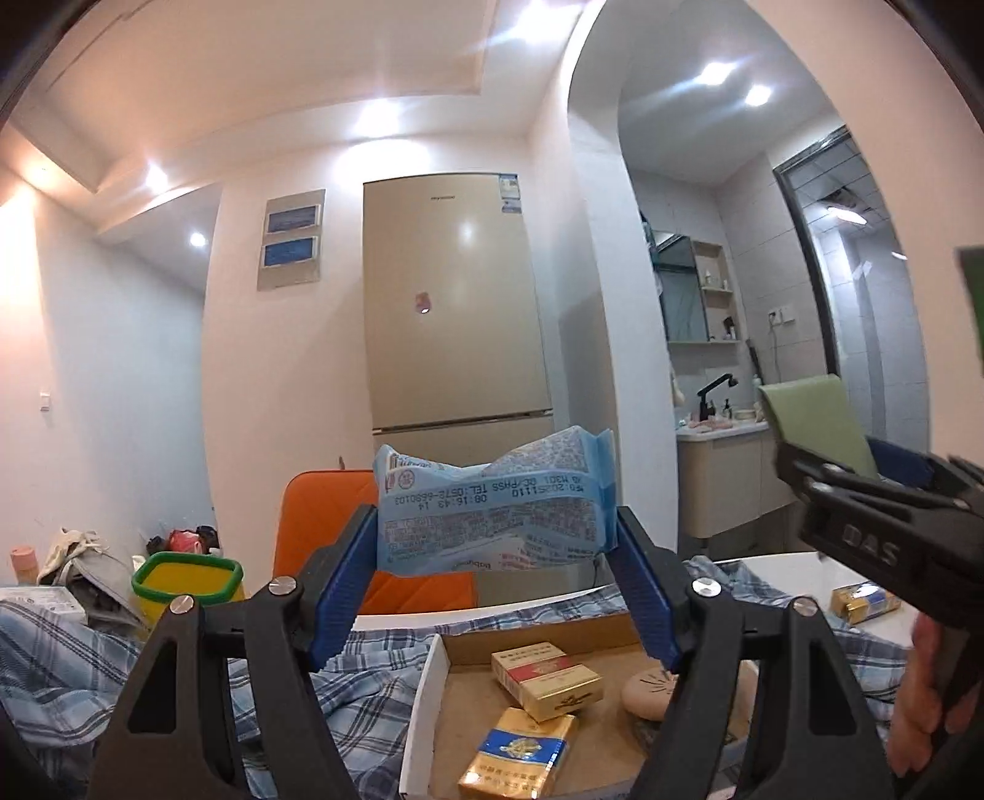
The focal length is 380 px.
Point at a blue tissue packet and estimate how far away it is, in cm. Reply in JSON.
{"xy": [538, 506], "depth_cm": 10.0}
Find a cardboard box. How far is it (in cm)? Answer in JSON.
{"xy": [459, 701], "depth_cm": 24.5}
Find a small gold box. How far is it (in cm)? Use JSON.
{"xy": [541, 676], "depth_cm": 23.2}
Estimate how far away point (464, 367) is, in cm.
106.3
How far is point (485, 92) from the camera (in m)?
1.314
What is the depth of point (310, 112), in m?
1.233
